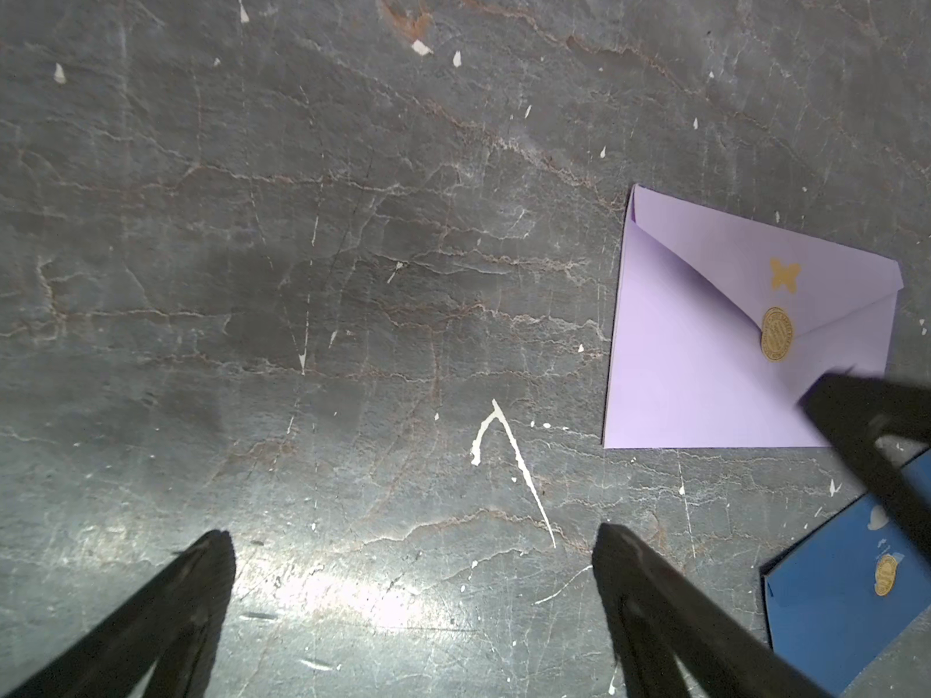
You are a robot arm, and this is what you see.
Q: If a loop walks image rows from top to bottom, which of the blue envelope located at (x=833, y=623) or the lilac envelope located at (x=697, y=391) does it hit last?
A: The blue envelope.
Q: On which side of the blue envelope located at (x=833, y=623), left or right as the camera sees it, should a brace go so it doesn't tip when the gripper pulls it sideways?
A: Left.
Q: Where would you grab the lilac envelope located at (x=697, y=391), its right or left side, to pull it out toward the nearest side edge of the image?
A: Right.
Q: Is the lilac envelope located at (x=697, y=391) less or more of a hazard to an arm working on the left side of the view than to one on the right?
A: Less.
